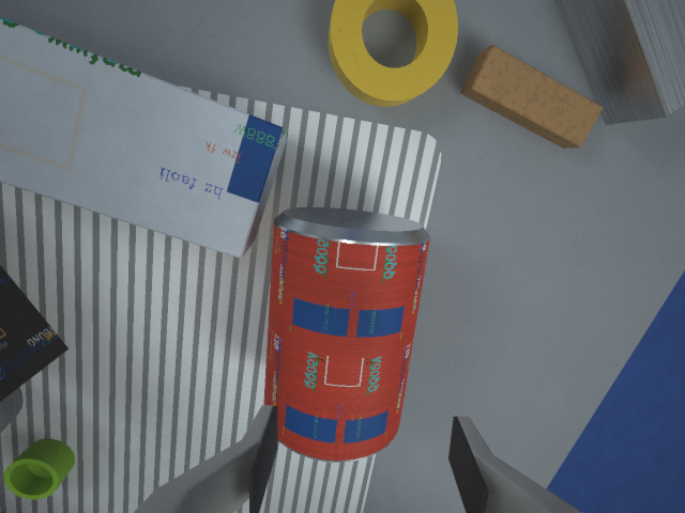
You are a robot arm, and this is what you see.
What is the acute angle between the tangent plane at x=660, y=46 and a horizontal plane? roughly 0°
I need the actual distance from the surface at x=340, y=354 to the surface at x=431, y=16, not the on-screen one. roughly 16.2 cm
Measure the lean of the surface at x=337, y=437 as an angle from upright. roughly 87°
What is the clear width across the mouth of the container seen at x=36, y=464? roughly 2.4 cm
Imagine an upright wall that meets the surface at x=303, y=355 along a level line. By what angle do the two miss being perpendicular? roughly 32°
